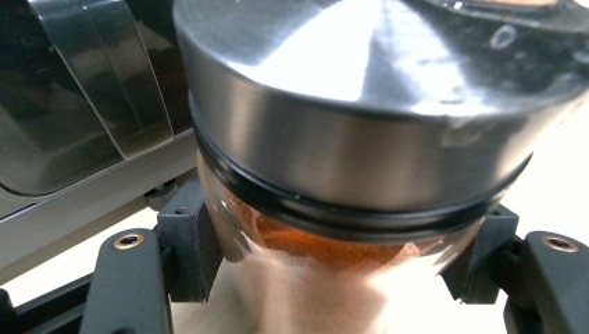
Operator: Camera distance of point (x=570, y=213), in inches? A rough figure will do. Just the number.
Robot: 7
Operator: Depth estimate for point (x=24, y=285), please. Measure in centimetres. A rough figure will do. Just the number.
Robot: 15
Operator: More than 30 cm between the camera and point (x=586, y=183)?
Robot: Nope
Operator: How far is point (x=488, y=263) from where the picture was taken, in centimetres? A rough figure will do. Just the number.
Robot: 7
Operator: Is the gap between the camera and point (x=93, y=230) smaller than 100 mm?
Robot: Nope
